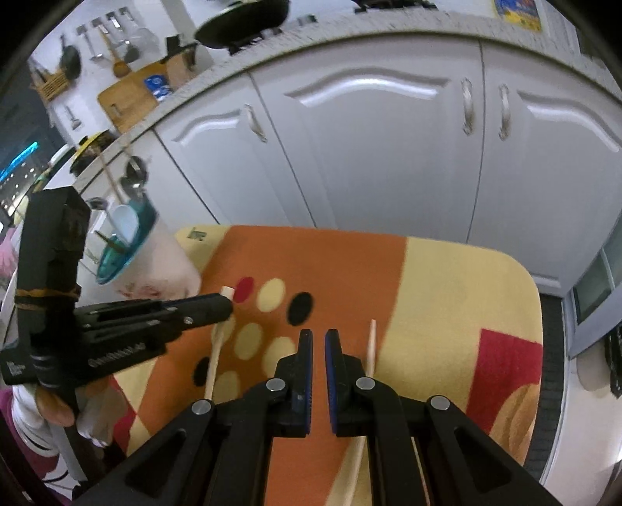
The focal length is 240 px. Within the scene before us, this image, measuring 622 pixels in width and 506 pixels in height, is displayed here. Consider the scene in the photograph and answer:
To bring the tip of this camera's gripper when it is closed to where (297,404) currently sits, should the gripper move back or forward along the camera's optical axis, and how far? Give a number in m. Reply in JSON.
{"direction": "back", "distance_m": 0.057}

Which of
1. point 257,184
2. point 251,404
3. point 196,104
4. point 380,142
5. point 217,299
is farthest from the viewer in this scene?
point 257,184

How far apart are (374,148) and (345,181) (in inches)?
4.81

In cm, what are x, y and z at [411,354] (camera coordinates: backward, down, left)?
(-17.9, 6.4, -8.1)

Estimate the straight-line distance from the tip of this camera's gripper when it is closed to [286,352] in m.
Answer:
0.095

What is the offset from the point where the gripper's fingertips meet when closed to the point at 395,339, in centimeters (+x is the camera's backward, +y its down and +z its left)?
(-6.2, 1.7, -6.9)

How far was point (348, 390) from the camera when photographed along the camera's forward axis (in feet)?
0.253

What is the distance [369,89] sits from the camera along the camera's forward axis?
327 millimetres

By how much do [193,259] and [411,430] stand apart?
371 millimetres

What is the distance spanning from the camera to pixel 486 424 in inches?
4.82

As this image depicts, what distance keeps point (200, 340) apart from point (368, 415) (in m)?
0.240

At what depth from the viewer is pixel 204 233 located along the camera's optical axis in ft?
1.263

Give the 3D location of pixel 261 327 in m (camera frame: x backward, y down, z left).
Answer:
(-0.239, 0.052, 0.053)

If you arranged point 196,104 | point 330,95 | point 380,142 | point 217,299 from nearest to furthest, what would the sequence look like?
point 217,299 < point 330,95 < point 380,142 < point 196,104

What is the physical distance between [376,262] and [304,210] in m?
0.493

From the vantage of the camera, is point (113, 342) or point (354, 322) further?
point (354, 322)

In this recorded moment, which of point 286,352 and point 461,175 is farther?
point 461,175

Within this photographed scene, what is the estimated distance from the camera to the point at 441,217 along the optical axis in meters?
0.507

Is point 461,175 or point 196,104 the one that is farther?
point 196,104

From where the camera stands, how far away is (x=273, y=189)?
2.156 feet

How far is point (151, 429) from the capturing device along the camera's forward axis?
196 mm

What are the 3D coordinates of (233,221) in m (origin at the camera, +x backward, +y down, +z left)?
(-0.892, -0.217, 0.316)

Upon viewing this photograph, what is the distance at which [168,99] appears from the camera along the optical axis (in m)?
0.424

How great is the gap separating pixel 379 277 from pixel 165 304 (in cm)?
19.1

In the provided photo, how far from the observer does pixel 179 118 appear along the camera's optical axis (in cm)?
50.3

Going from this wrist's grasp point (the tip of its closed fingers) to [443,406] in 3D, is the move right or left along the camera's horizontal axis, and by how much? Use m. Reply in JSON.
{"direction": "right", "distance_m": 0.042}

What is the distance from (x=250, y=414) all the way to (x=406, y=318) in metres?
0.168
